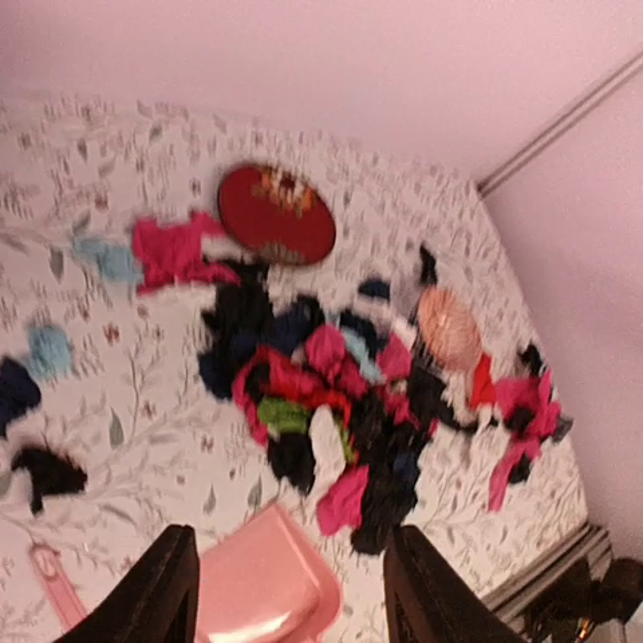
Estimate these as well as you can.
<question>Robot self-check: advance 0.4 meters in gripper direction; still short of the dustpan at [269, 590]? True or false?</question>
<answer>False</answer>
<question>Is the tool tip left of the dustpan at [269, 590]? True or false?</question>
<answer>False</answer>
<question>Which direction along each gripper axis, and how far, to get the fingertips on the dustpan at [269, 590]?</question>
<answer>Left: 0.020 meters, down: 0.299 meters, forward: 0.162 meters</answer>
